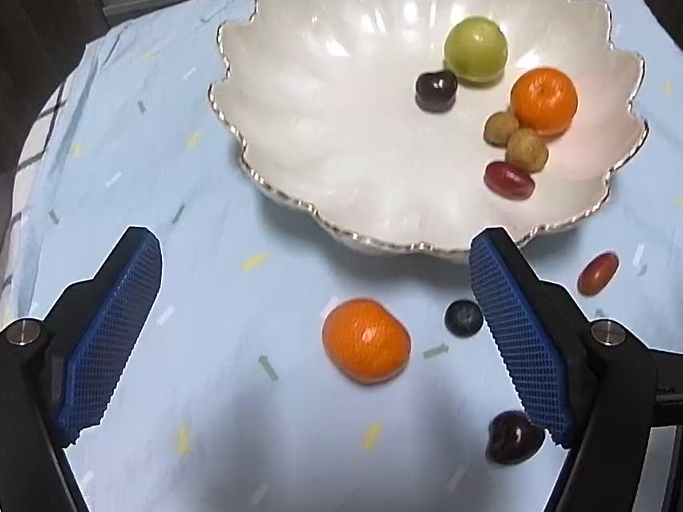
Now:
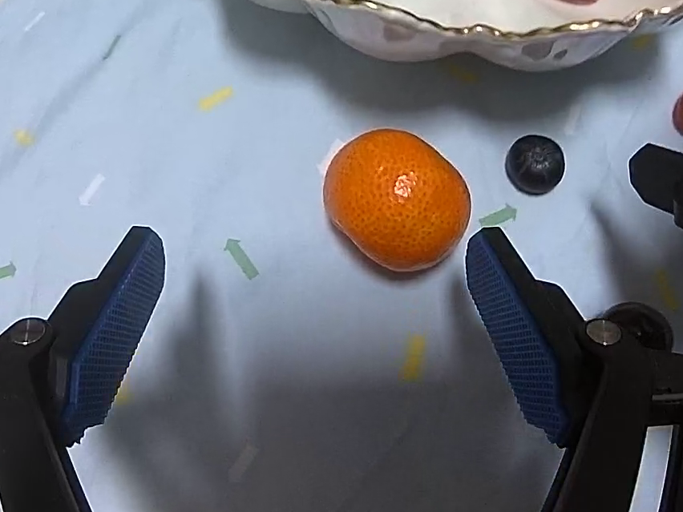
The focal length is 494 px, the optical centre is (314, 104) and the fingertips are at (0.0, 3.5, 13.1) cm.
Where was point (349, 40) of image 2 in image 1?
[345, 245]
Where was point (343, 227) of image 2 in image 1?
[332, 354]
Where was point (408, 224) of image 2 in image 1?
[369, 356]
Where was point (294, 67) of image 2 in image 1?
[309, 244]
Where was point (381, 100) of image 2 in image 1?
[367, 271]
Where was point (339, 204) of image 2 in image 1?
[330, 340]
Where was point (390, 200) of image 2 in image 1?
[359, 342]
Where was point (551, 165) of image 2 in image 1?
[473, 320]
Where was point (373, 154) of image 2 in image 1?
[351, 315]
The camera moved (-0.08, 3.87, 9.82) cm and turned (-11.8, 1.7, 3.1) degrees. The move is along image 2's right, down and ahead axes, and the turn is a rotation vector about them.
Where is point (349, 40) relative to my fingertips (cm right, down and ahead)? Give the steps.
In image 1: (345, 245)
Lens distortion: small
With the camera's turn undone = (345, 245) rotated by (11.8, -1.7, -3.1) degrees = (334, 138)
Disparity in y = 138 - 40 = 98 px
Pixels from centre = 138 - 104 = 34 px
Depth = (focal length × move down - pixels from centre × move ahead) / disparity = (494 × 3.87 - 34 × 9.82) / 98 = (1911.78 - 333.88) / 98 = 1577.9 / 98 = 16.1 cm
Right of the camera = (x - centre x) × depth / focal length = (349 - 314) × 16.1 / 494 = 1.1 cm
Down from the camera = (y - centre y) × depth / focal length = (40 - 104) × 16.1 / 494 = -2.1 cm
From the fingertips = (right, down, depth) - fingertips = (1.1, -2.1, 16.1) - (0.0, 3.5, 13.1) = (1.1, -5.6, 3.0) cm
If I closed now, would that point be between the fingertips? no
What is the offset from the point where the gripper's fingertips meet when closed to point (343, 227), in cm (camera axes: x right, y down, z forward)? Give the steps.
In image 1: (332, 354)
Lens distortion: too large to triangulate
Depth ≈ 13.8 cm
Right of the camera = (x - centre x) × depth / focal length = (343 - 314) × 13.8 / 494 = 0.8 cm
Down from the camera = (y - centre y) × depth / focal length = (227 - 104) × 13.8 / 494 = 3.4 cm
From the fingertips = (right, down, depth) - fingertips = (0.8, 3.4, 13.8) - (0.0, 3.5, 13.1) = (0.8, -0.1, 0.7) cm
If I closed now, would that point be between the fingertips? maybe
